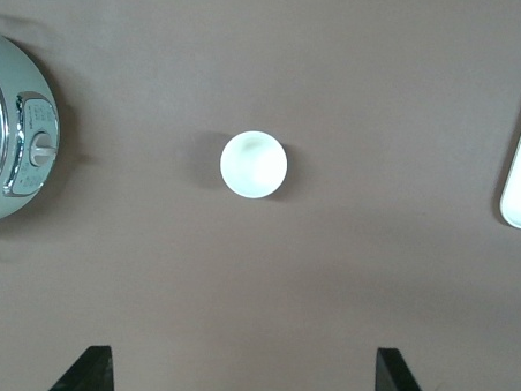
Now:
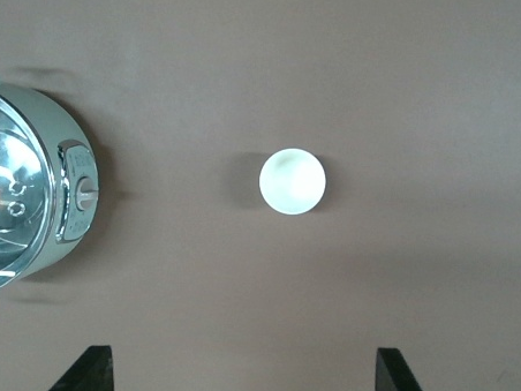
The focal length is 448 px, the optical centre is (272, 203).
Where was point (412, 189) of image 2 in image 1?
[374, 191]
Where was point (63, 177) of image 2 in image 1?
[19, 129]
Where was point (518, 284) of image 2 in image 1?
[466, 298]
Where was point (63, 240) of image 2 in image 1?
[12, 193]
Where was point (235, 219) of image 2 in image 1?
[194, 198]
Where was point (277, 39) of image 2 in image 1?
[259, 22]
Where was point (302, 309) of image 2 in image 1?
[250, 297]
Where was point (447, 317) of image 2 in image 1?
[393, 322]
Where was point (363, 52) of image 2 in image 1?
[343, 47]
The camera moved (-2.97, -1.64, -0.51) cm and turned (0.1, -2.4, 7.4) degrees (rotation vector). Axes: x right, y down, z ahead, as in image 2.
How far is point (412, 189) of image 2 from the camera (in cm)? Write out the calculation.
Same point in image 1: (374, 191)
Lens distortion: small
With the camera's turn undone = (374, 191) rotated by (-0.1, 2.4, -7.4) degrees = (391, 177)
Disparity in x = 391 - 412 = -21 px
Pixels from centre = 391 - 272 = 119 px
Depth = (focal length * move right - pixels from centre * move ahead) / disparity = (448 * (-2.97) - 119 * (-0.51)) / (-21) = (-1330.56 - (-60.69)) / (-21) = -1269.87 / (-21) = 60.5 cm
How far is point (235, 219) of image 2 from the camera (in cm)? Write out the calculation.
Same point in image 1: (194, 198)
Lens distortion: small
With the camera's turn undone = (194, 198) rotated by (-0.1, 2.4, -7.4) degrees = (213, 208)
Disparity in x = 213 - 235 = -22 px
Pixels from centre = 213 - 272 = -59 px
Depth = (focal length * move right - pixels from centre * move ahead) / disparity = (448 * (-2.97) - (-59) * (-0.51)) / (-22) = (-1330.56 - 30.09) / (-22) = -1360.65 / (-22) = 61.8 cm
